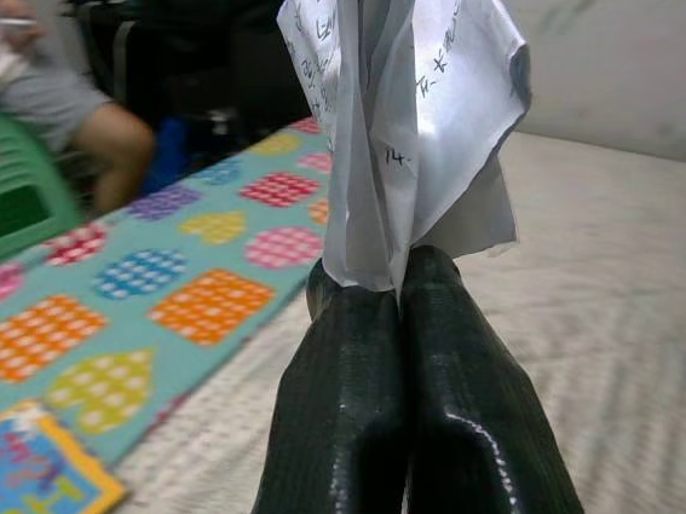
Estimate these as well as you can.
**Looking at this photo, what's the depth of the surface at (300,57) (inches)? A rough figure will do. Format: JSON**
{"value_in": 5}

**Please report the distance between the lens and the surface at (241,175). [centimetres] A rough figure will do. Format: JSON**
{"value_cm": 104}

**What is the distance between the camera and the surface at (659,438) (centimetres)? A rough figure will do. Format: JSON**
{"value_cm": 51}

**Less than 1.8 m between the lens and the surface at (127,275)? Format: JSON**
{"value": true}

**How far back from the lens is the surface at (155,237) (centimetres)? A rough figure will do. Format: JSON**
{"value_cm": 85}

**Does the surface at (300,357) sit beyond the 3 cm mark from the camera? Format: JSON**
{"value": true}

